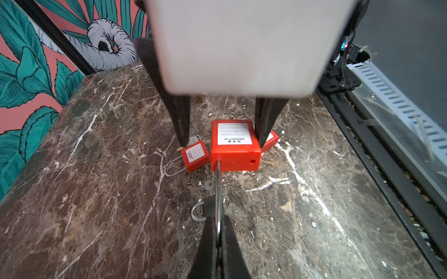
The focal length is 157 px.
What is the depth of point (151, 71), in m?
0.091
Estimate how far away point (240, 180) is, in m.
0.261
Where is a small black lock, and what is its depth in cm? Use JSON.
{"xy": [205, 210], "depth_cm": 23.5}
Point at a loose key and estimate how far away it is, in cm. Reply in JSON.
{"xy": [204, 187], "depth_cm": 26.5}
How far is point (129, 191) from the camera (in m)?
0.290
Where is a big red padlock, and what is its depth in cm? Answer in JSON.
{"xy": [236, 149], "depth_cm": 11.8}
